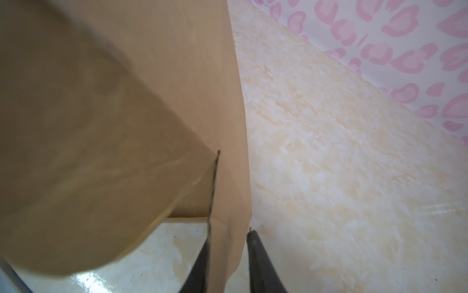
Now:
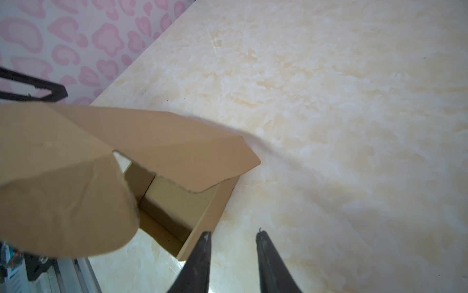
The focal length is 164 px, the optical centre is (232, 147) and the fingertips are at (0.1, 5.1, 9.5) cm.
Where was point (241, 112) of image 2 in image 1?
[265, 126]
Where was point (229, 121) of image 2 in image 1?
[253, 132]
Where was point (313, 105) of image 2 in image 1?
[321, 139]
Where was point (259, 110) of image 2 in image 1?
[281, 129]
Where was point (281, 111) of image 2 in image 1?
[298, 137]
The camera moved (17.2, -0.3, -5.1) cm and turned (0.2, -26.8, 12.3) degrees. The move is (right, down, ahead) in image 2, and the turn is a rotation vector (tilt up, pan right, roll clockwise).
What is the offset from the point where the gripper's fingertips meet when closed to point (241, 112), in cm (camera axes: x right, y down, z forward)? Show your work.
Match in image 1: (265, 126)
Lens distortion: small
With the camera's turn undone = (265, 126) rotated by (-0.2, 26.8, -12.3) degrees = (353, 104)
Shift in x = 353 − 241 = 112 px
Pixels from centre = 353 − 232 = 121 px
Depth = (focal length × move right − pixels from centre × move ahead) / shift = (164 × 17.2 − 121 × (-5.1)) / 112 = (2820.8 − (-617.1)) / 112 = 3437.9 / 112 = 30.7 cm
Right of the camera ≈ 1.8 cm
Down from the camera ≈ -6.0 cm
Offset = (right, down, depth) − fingertips = (1.8, -6.0, 30.7) − (0.1, 5.1, 9.5) = (1.7, -11.1, 21.2) cm
Between the fingers? no
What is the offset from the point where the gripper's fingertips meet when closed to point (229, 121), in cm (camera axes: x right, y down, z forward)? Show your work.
Match in image 1: (253, 132)
Lens distortion: small
With the camera's turn undone = (253, 132) rotated by (-0.2, 26.8, -12.3) degrees = (337, 115)
Shift in x = 337 − 229 = 108 px
Pixels from centre = 337 − 232 = 105 px
Depth = (focal length × move right − pixels from centre × move ahead) / shift = (164 × 17.2 − 105 × (-5.1)) / 108 = (2820.8 − (-535.5)) / 108 = 3356.3 / 108 = 31.1 cm
Right of the camera ≈ -0.6 cm
Down from the camera ≈ -4.4 cm
Offset = (right, down, depth) − fingertips = (-0.6, -4.4, 31.1) − (0.1, 5.1, 9.5) = (-0.7, -9.5, 21.6) cm
Between the fingers? no
